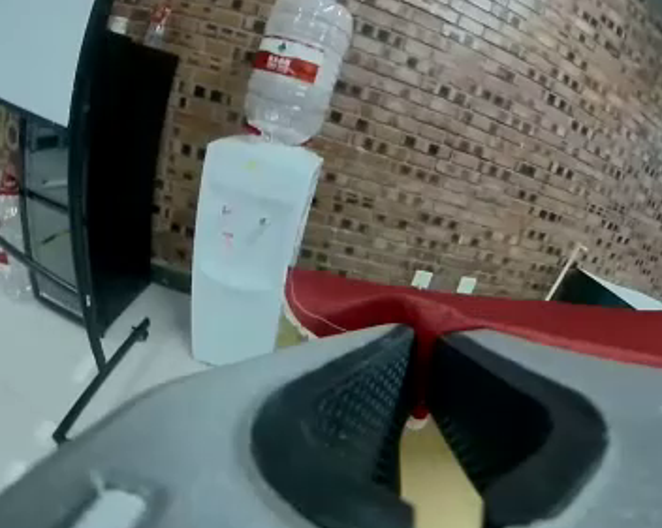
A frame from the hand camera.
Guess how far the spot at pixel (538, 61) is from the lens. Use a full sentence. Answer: In this image, the depth of the spot at pixel (538, 61) is roughly 78.9 cm.
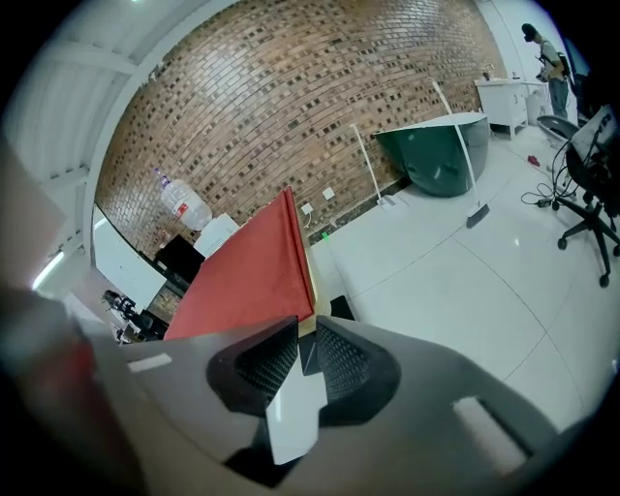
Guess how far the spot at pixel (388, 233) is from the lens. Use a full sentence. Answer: In this image, the depth of the spot at pixel (388, 233) is roughly 110.5 cm.
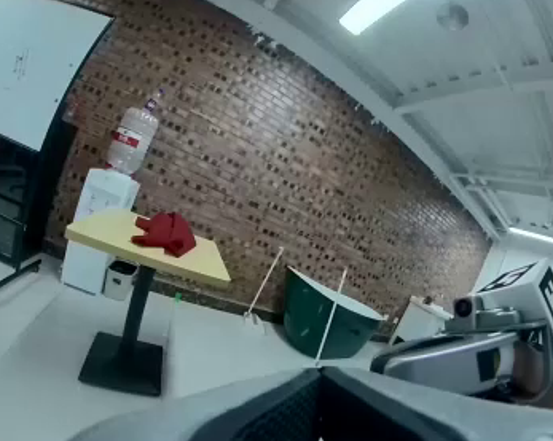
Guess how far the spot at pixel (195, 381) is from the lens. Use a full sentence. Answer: In this image, the depth of the spot at pixel (195, 381) is roughly 119.9 cm.
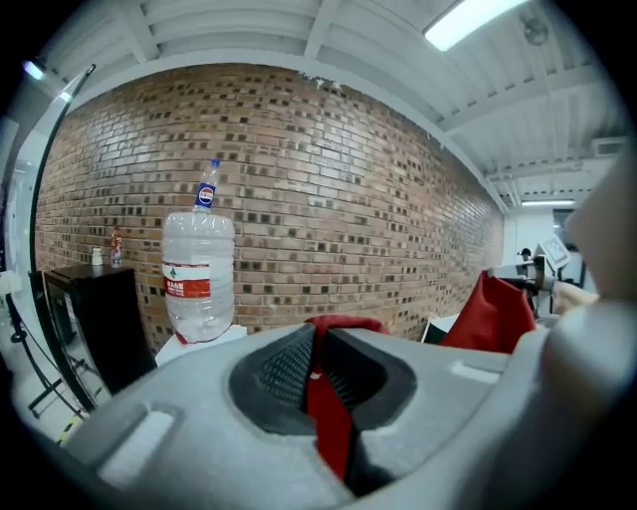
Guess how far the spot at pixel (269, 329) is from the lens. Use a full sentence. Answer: In this image, the depth of the spot at pixel (269, 329) is roughly 77.3 cm.
